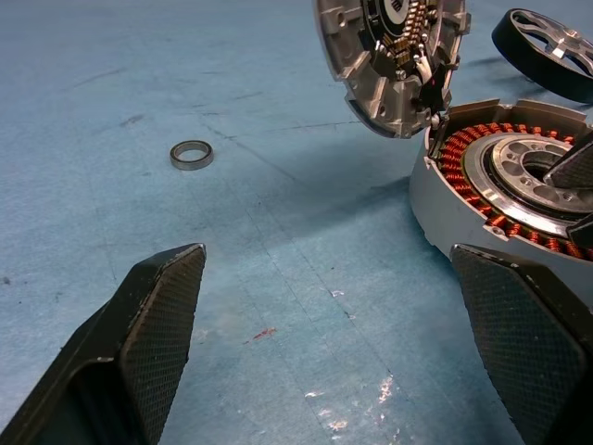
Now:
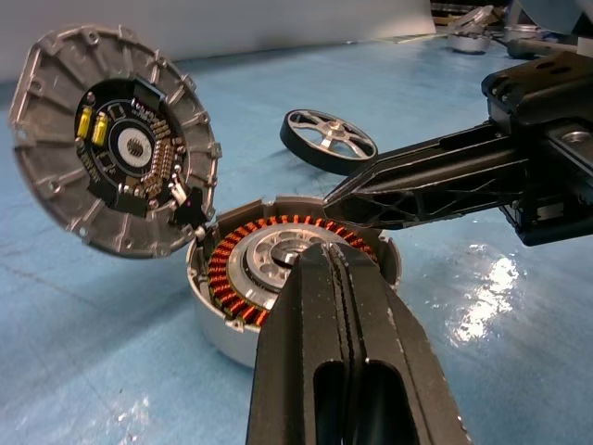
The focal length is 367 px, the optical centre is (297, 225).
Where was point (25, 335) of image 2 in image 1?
[234, 192]
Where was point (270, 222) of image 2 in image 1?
[505, 129]
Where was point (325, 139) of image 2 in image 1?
[557, 48]
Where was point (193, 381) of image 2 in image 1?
[406, 279]
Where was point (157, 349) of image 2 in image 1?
[365, 237]
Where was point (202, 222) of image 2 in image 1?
[438, 110]
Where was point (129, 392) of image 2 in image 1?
[341, 272]
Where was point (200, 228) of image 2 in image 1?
[436, 116]
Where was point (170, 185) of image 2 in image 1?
[415, 57]
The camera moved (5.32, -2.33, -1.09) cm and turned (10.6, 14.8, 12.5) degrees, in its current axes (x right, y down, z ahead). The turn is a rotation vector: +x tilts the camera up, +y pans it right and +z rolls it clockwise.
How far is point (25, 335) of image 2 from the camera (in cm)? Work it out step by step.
In image 1: (234, 192)
Lens distortion: small
With the camera's turn undone = (234, 192) rotated by (-10.6, -14.8, -12.5) degrees = (131, 287)
Parallax in x = 131 - 25 = 106 px
Pixels from centre = 131 - 297 = -166 px
Depth = (focal length * move right - pixels from centre * move ahead) / parallax = (367 * 5.32 - (-166) * (-1.09)) / 106 = (1952.44 - 180.94) / 106 = 1771.5 / 106 = 16.7 cm
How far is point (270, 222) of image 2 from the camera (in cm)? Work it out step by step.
In image 1: (505, 129)
Lens distortion: small
With the camera's turn undone = (505, 129) rotated by (-10.6, -14.8, -12.5) degrees = (374, 177)
Parallax in x = 374 - 270 = 104 px
Pixels from centre = 374 - 297 = 77 px
Depth = (focal length * move right - pixels from centre * move ahead) / parallax = (367 * 5.32 - 77 * (-1.09)) / 104 = (1952.44 - (-83.93)) / 104 = 2036.37 / 104 = 19.6 cm
